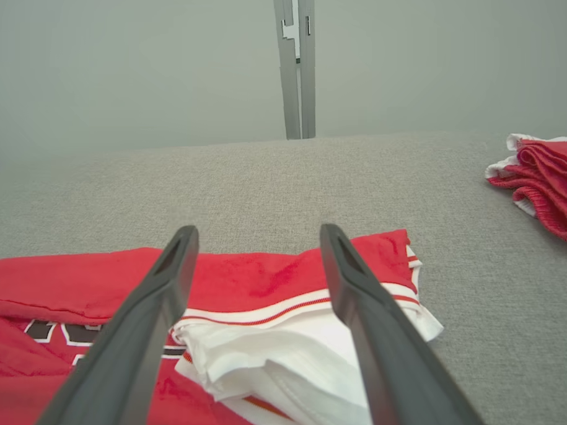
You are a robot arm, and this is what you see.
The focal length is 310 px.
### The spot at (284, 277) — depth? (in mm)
The depth is 222 mm.

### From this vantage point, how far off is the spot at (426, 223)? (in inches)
I'd estimate 11.0 in.

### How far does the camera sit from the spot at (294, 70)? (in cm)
About 69.2 cm.

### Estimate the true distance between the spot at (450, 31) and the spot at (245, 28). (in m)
Around 0.417 m.

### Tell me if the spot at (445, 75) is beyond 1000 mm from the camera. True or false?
false

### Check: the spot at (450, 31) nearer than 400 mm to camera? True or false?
false

